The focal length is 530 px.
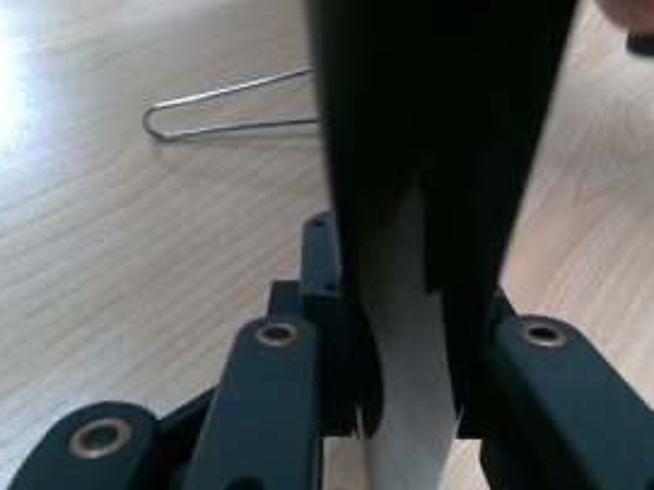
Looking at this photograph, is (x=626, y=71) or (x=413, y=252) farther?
(x=626, y=71)

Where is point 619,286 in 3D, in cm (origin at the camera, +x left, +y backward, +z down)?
(-11.3, -20.2, 1.6)

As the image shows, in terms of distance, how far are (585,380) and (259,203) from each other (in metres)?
0.138

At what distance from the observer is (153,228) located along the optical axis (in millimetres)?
171

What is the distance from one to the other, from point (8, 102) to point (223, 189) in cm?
8.6

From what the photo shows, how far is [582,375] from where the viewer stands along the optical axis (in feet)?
0.218

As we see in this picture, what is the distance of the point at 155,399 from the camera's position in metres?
0.137

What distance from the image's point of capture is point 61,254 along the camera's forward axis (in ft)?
0.515

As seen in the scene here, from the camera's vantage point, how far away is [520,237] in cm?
20.6

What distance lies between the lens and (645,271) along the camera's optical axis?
0.211m

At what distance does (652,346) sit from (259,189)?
0.152 metres

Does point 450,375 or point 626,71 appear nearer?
point 450,375

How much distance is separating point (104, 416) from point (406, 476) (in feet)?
0.181

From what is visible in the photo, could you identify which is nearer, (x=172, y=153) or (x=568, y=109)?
(x=172, y=153)

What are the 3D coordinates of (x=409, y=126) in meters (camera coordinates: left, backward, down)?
(-0.007, -0.045, -0.010)

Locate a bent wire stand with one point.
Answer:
(228, 107)

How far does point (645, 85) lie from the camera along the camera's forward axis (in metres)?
0.316

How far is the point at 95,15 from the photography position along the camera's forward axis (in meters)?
0.237
